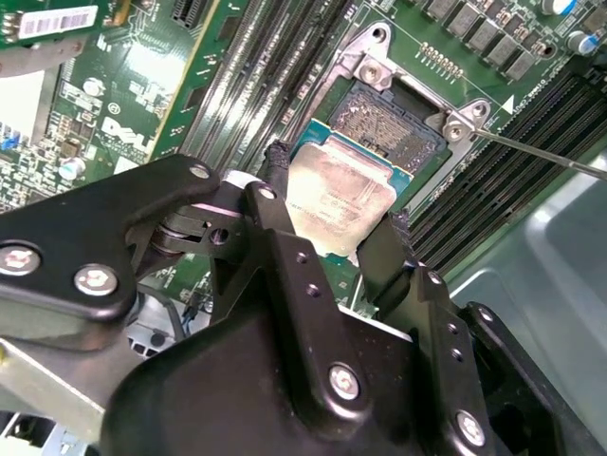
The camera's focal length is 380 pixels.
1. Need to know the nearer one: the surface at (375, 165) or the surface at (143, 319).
The surface at (375, 165)
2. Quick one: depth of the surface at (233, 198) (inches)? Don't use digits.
Four inches
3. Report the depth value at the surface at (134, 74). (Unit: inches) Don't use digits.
Six inches
